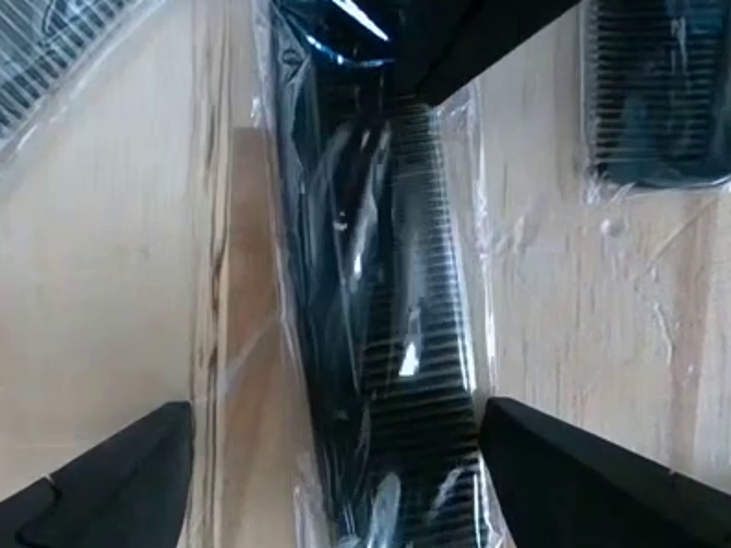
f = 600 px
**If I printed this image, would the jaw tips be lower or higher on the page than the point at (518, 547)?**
Higher.

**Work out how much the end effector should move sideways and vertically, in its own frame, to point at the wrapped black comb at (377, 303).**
Right by 0.5 centimetres / up by 2.1 centimetres.

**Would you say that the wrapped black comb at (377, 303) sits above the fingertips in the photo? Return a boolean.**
True.

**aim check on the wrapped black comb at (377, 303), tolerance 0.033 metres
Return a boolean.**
True

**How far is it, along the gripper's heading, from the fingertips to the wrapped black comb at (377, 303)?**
Approx. 0.6 centimetres.

